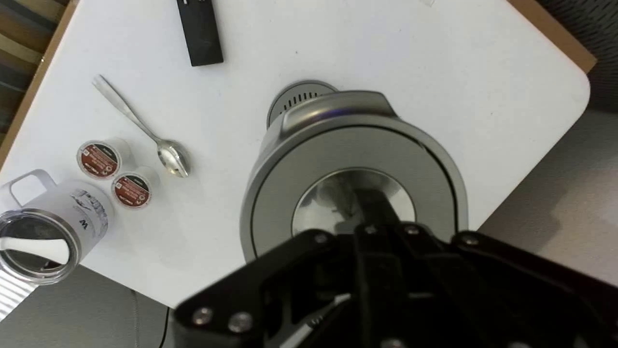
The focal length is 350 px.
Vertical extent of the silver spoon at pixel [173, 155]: 21 mm.
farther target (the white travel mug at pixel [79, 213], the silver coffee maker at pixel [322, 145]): The white travel mug.
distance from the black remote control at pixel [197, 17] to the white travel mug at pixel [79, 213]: 264 mm.
